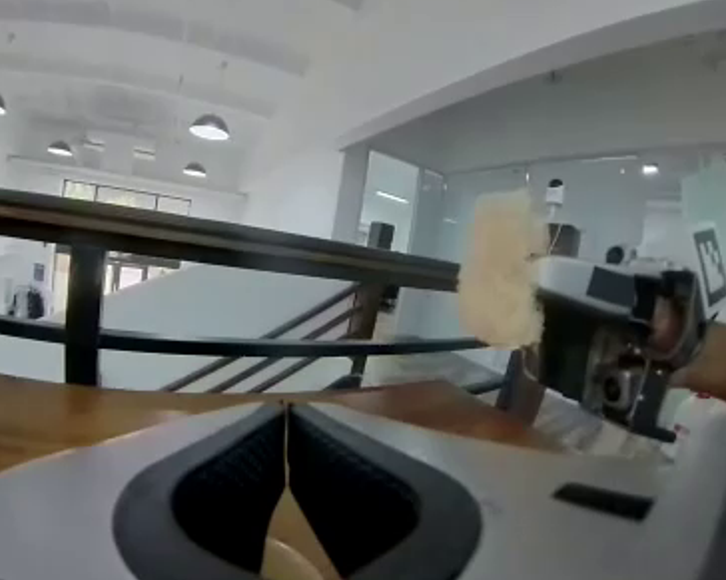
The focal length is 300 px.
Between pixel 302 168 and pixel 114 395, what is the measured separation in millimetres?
4415

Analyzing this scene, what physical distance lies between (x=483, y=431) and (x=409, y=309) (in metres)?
4.087

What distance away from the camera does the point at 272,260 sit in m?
0.538

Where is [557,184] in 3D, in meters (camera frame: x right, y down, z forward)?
(0.879, -0.435, 1.246)

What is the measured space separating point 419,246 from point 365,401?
13.169ft

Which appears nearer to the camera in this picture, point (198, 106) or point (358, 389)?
point (358, 389)

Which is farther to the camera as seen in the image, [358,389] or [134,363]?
[134,363]

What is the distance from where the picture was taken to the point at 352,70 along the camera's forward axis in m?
2.819

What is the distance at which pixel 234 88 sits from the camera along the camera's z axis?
4.095 meters

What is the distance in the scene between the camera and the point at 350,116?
2.839 meters

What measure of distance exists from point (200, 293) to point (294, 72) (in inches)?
142.92

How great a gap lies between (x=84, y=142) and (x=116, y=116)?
0.909 m

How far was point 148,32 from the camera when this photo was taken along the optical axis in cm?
240.0

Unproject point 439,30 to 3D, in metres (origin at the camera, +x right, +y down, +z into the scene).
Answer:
(0.683, -1.859, 1.810)

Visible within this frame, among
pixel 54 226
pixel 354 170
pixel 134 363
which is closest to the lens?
pixel 54 226

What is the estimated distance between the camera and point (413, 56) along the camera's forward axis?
205.8 centimetres

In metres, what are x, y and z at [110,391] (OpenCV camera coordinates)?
(-0.377, 0.174, 0.355)

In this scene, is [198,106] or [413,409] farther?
[198,106]

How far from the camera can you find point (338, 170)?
11.356 feet

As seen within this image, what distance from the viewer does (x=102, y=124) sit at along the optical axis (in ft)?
13.940

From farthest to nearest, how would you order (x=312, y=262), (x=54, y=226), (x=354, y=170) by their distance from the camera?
1. (x=354, y=170)
2. (x=312, y=262)
3. (x=54, y=226)

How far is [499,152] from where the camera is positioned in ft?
11.670

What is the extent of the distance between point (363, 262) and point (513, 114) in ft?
10.833
